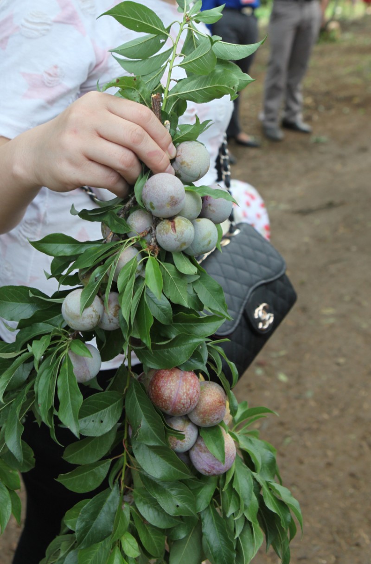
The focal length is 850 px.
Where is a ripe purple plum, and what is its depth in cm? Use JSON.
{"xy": [174, 391], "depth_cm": 68.8}
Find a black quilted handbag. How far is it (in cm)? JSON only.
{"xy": [248, 289], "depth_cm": 94.2}
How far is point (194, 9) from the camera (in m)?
0.690
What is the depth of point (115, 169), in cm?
66.8
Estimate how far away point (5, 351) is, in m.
0.696
